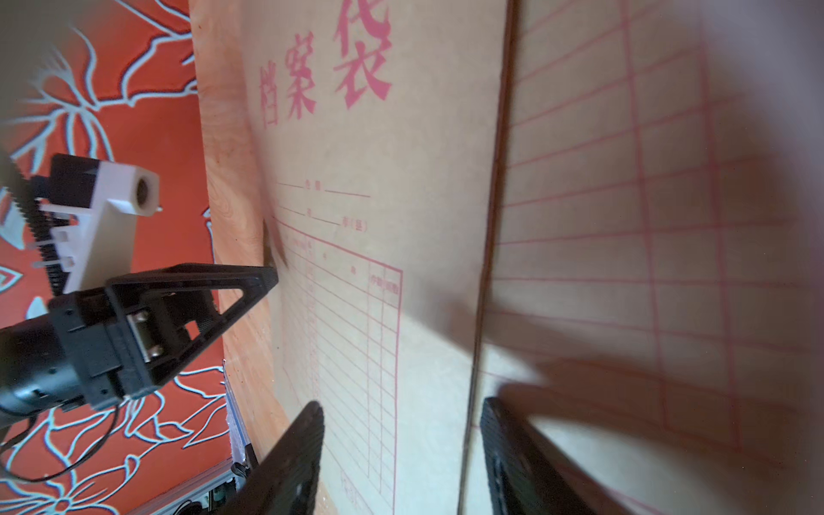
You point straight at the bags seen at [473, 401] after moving 23 millimeters right and 2 millimeters up.
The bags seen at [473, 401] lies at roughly 98 millimeters from the camera.
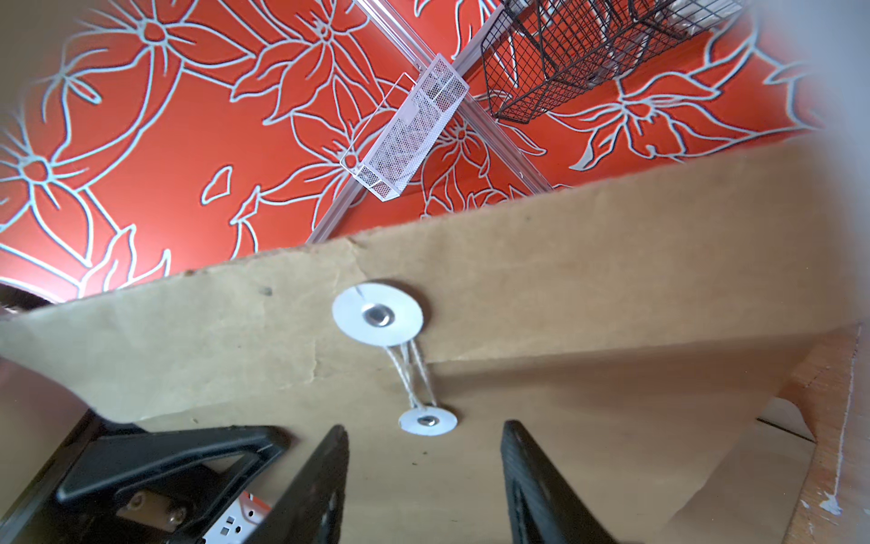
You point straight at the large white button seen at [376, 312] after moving 16 millimeters left and 34 millimeters up.
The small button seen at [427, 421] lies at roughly 129 millimeters from the camera.
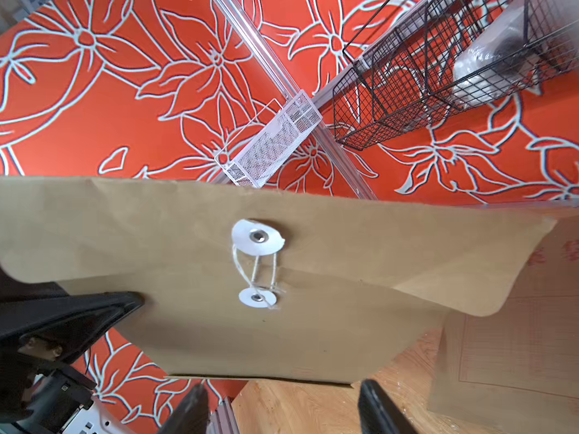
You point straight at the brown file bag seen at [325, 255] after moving 18 millimeters right and 27 millimeters up.
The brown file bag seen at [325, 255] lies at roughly 124 millimeters from the camera.
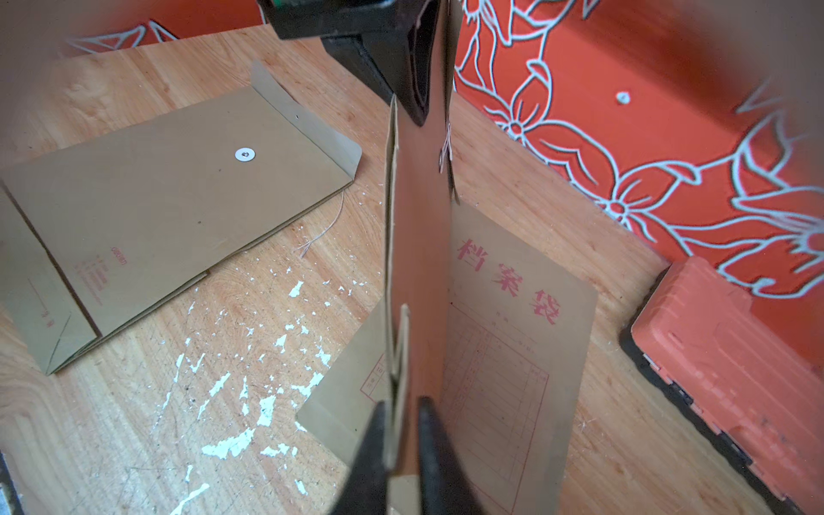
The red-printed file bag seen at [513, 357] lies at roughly 332 millimeters from the camera.
